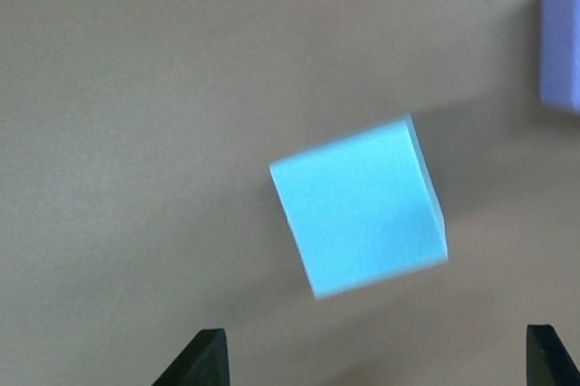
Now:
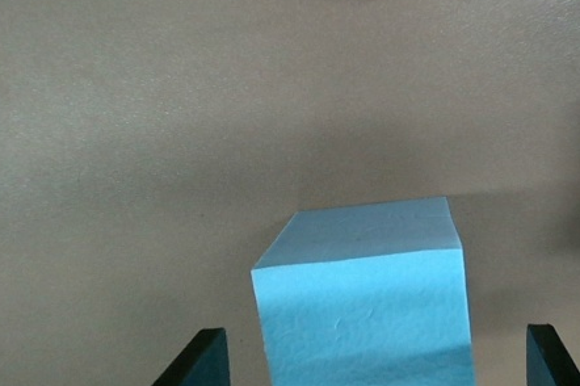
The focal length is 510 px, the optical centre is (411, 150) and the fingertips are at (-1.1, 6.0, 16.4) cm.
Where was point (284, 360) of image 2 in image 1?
[302, 226]
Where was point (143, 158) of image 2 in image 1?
[187, 130]
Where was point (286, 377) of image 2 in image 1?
[306, 239]
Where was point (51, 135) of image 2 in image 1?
[121, 126]
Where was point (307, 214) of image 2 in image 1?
[311, 144]
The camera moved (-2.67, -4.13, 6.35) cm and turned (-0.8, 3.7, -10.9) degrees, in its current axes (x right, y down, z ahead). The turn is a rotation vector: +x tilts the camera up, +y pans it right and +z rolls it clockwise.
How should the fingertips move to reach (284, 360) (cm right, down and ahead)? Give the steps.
Match in image 1: (302, 226)
Lens distortion: small
With the camera's turn undone = (302, 226) rotated by (0.8, -3.7, 10.9) degrees = (255, 195)
Parallax in y = 195 - 360 = -165 px
Pixels from centre = 195 - 150 = 45 px
Depth = (focal length * move down - pixels from centre * move ahead) / parallax = (510 * (-4.13) - 45 * 6.35) / (-165) = (-2106.3 - 285.75) / (-165) = -2392.05 / (-165) = 14.5 cm
Right of the camera = (x - centre x) * depth / focal length = (284 - 411) * 14.5 / 510 = -3.6 cm
Down from the camera = (y - centre y) * depth / focal length = (360 - 150) * 14.5 / 510 = 6.0 cm
From the fingertips = (right, down, depth) - fingertips = (-3.6, 6.0, 14.5) - (-1.1, 6.0, 16.4) = (-2.5, 0.0, -1.9) cm
Between the fingers? maybe
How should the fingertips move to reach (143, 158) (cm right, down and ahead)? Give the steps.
Match in image 1: (187, 130)
Lens distortion: small
With the camera's turn undone = (187, 130) rotated by (0.8, -3.7, 10.9) degrees = (155, 76)
Parallax in y = 76 - 158 = -82 px
Pixels from centre = 76 - 150 = -74 px
Depth = (focal length * move down - pixels from centre * move ahead) / parallax = (510 * (-4.13) - (-74) * 6.35) / (-82) = (-2106.3 - (-469.9)) / (-82) = -1636.4 / (-82) = 20.0 cm
Right of the camera = (x - centre x) * depth / focal length = (143 - 411) * 20.0 / 510 = -10.5 cm
Down from the camera = (y - centre y) * depth / focal length = (158 - 150) * 20.0 / 510 = 0.3 cm
From the fingertips = (right, down, depth) - fingertips = (-10.5, 0.3, 20.0) - (-1.1, 6.0, 16.4) = (-9.4, -5.7, 3.6) cm
Between the fingers? no
